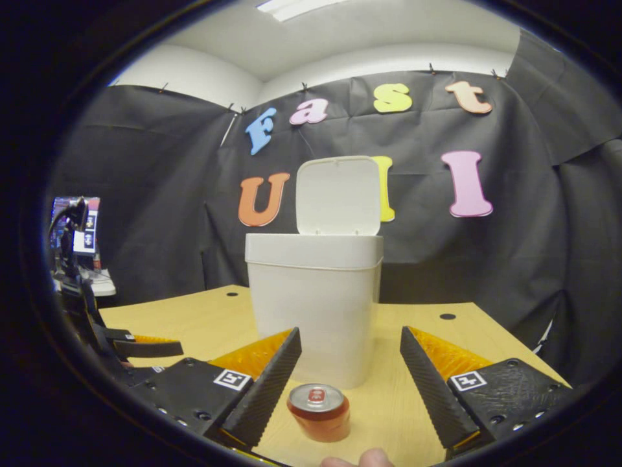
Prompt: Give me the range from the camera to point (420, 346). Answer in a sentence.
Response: The range from the camera to point (420, 346) is 9.6 centimetres.

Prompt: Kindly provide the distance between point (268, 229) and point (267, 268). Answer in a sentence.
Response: Point (268, 229) and point (267, 268) are 74.0 centimetres apart.

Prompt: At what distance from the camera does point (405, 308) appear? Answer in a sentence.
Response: The estimated depth of point (405, 308) from the camera is 63.5 centimetres.

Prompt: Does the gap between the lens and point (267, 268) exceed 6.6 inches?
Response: yes

